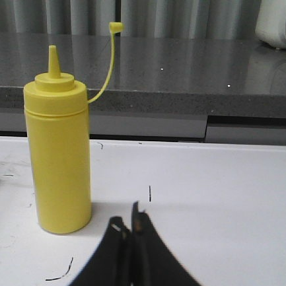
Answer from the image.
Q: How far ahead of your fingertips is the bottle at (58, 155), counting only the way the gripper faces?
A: 0.204 meters
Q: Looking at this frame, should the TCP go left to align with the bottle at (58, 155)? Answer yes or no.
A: Yes
